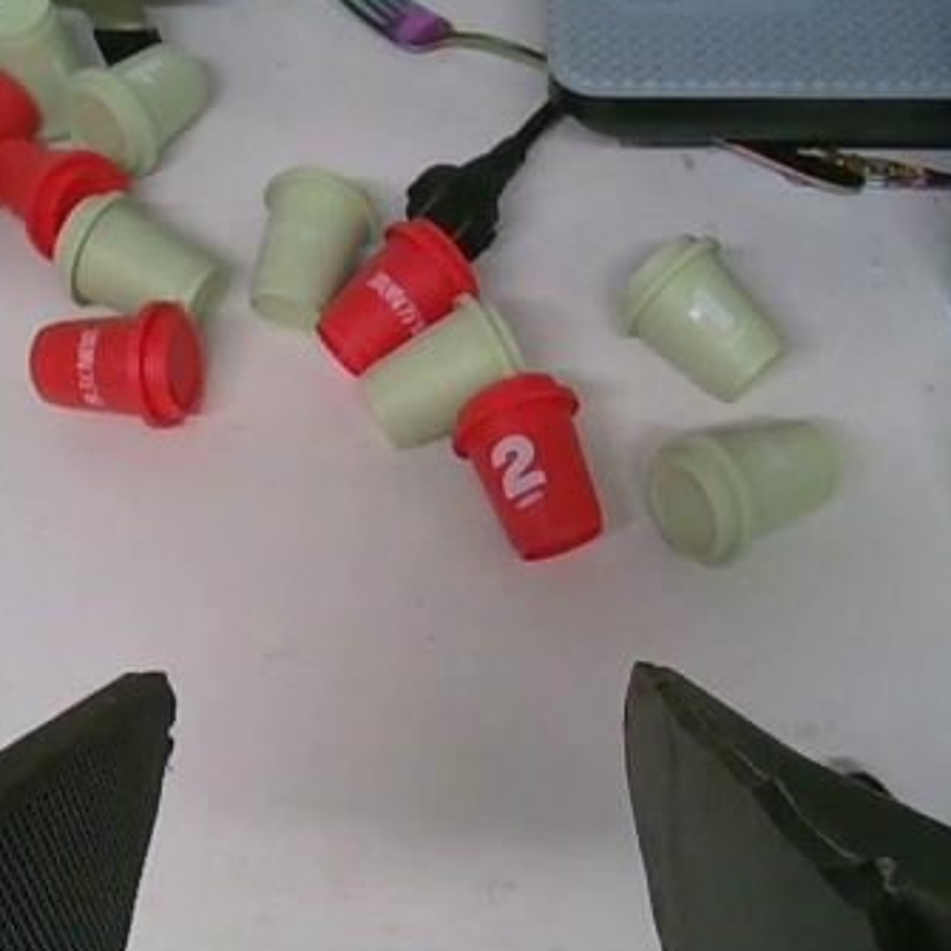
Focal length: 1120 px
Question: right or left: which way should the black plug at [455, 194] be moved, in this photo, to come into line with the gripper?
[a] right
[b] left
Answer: b

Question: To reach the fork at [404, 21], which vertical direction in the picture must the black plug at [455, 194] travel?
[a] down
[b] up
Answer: b

